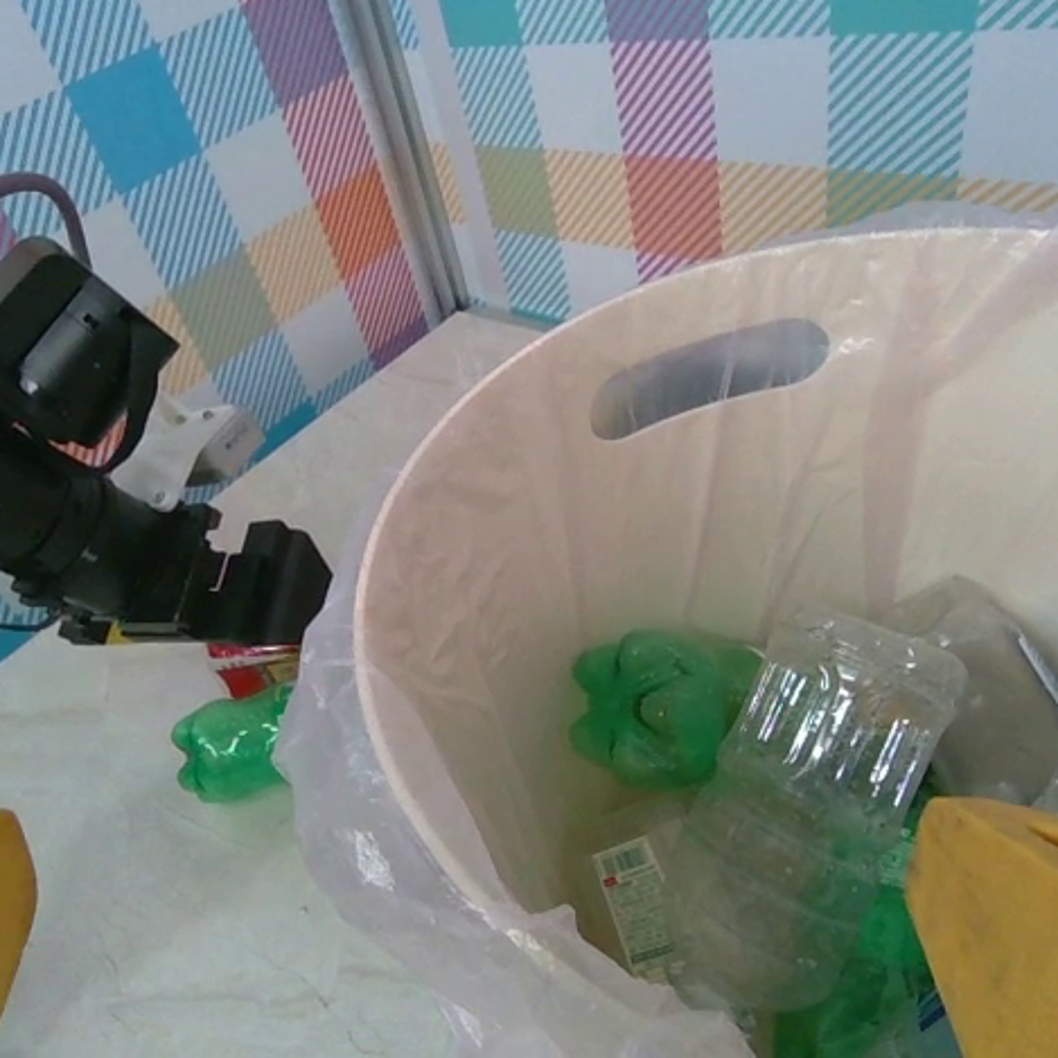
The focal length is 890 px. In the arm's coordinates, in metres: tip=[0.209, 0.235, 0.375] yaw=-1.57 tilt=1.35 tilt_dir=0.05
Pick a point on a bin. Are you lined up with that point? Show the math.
Bin: pixel (853, 420)
Spot straight below the gripper: below the picture
Gap right in the picture: about 0.121 m
Gap up in the picture: about 0.227 m
Picture right, in the arm's axes = (cos(yaw), sin(yaw)) = (cos(-1.57), sin(-1.57)) = (0.001, -1.000)
Picture up, in the arm's axes = (-sin(yaw), cos(yaw)) = (1.000, 0.001)
Move = gap right * picture right + gap up * picture up = 0.121 * (0.001, -1.000) + 0.227 * (1.000, 0.001) = (0.227, -0.121) m
Goal = tip + move = (0.209, 0.235) + (0.227, -0.121) = (0.436, 0.114) m
Length of the move = sqrt(0.227^2 + (-0.121)^2) = 0.257 m
Lined up (within 0.02 m)? 0.257 >= 0.02, so no
